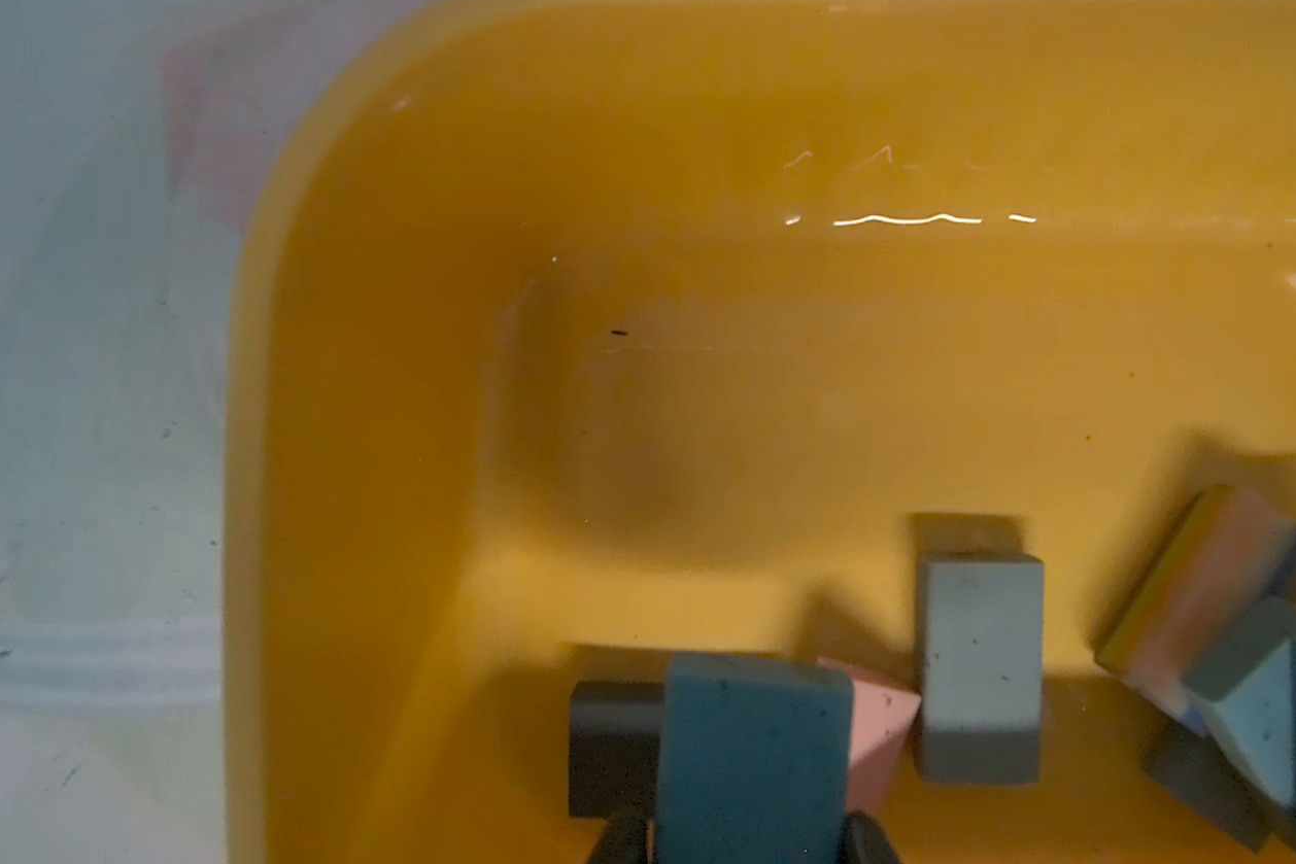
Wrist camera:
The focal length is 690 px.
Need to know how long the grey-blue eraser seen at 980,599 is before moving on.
~44 millimeters.
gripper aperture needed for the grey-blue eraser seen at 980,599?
~25 millimeters.
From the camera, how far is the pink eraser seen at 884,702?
~140 millimeters.
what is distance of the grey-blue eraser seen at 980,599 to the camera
~141 millimeters.
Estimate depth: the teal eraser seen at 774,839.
~79 millimeters.
